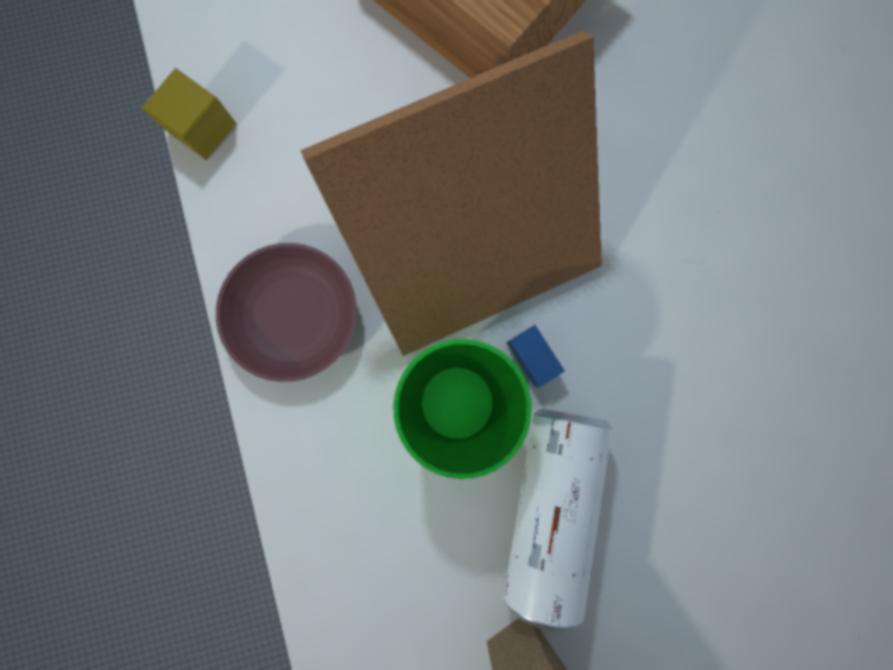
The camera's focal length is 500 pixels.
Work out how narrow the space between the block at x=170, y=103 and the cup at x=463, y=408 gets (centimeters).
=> 23
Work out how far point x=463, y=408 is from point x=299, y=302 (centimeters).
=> 15
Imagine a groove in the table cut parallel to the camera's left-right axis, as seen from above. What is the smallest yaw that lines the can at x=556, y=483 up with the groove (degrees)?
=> 80
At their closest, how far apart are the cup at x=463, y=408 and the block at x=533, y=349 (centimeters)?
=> 2
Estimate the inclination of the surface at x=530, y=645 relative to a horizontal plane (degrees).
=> 90
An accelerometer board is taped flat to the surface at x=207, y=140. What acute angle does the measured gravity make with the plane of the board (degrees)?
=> 0
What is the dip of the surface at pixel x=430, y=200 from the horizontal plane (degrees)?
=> 50
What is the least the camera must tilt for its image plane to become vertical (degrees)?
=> 85
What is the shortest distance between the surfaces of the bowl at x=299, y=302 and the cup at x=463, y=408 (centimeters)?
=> 6
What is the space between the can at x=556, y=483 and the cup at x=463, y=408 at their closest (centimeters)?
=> 2
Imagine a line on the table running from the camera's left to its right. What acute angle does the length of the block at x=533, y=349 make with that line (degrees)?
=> 58
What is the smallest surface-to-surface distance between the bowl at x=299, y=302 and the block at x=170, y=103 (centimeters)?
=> 9
